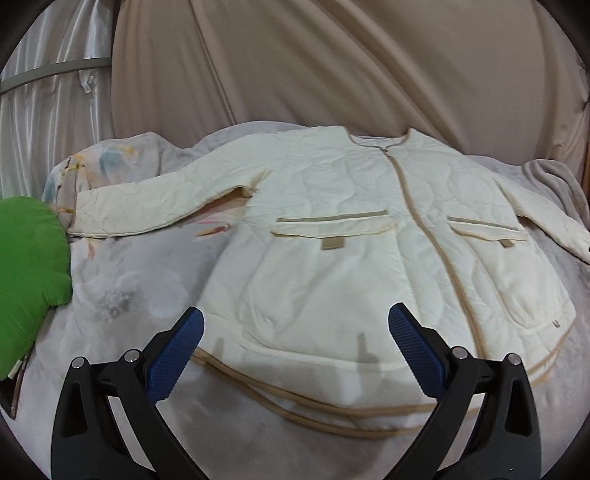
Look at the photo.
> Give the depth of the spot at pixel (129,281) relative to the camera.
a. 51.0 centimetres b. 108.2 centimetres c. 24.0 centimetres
c
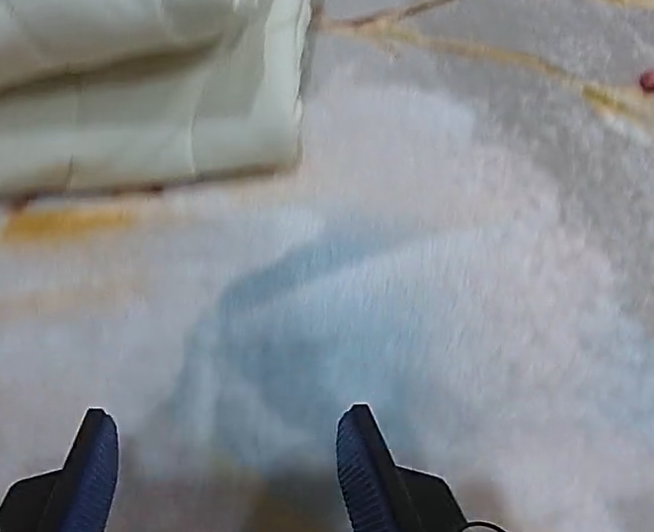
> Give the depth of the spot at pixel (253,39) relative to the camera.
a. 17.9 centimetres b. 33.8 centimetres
a
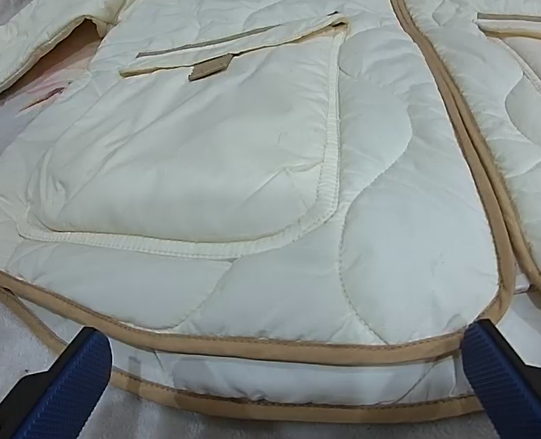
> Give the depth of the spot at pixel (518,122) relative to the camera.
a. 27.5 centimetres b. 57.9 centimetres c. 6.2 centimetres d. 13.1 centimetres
d
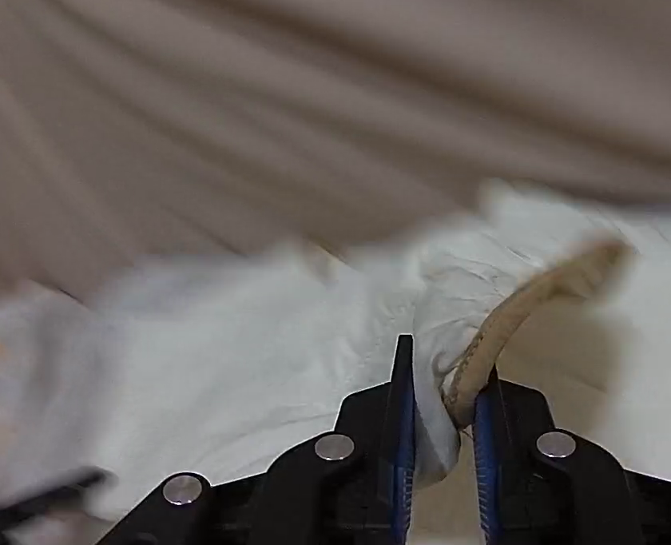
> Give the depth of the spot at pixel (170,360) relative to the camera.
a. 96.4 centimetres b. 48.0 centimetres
b
